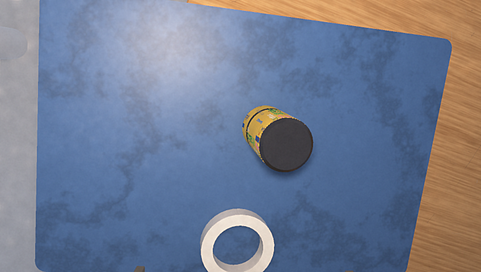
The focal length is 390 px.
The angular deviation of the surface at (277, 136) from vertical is 90°.
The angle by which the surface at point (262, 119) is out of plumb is 0°.
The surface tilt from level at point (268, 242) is 0°.
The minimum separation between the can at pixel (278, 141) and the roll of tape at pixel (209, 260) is 9.5 centimeters.
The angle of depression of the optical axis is 75°.
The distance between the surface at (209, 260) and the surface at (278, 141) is 23.3 centimeters.
